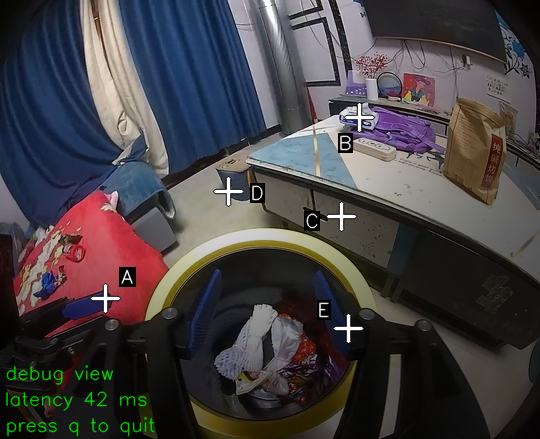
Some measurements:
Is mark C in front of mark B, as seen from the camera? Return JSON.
{"result": true}
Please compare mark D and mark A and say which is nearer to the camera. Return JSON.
{"result": "mark A"}
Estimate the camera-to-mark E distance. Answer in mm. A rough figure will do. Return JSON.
{"result_mm": 69}
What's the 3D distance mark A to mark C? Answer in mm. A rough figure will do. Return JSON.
{"result_mm": 592}
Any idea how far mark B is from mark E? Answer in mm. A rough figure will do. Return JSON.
{"result_mm": 846}
